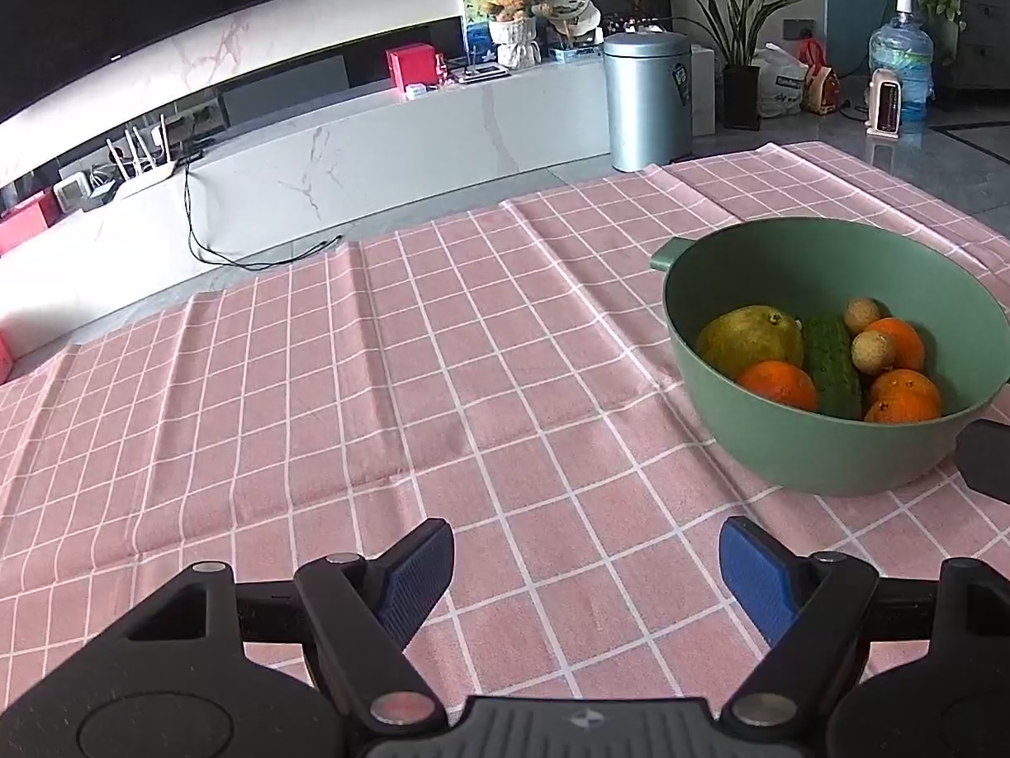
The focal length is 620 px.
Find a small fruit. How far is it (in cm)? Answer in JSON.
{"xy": [772, 380], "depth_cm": 27.6}
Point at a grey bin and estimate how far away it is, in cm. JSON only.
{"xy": [648, 67], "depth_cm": 149.2}
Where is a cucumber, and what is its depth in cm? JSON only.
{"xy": [827, 340], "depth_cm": 34.6}
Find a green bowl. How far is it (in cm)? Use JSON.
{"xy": [804, 269], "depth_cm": 38.7}
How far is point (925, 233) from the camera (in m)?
0.519
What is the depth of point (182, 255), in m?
1.451
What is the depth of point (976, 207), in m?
1.498
